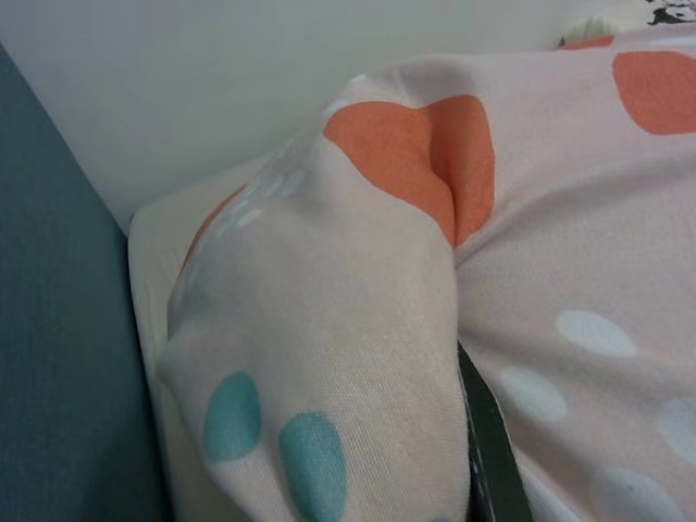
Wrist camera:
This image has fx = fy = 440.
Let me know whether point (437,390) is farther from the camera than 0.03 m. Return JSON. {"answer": true}
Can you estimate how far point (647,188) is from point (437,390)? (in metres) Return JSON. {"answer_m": 0.073}
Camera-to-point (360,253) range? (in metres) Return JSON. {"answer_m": 0.090}
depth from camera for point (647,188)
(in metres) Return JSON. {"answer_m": 0.103}
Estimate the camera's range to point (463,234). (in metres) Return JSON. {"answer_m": 0.102}
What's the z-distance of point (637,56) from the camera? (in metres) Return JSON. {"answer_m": 0.121}
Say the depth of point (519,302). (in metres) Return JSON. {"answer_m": 0.093}
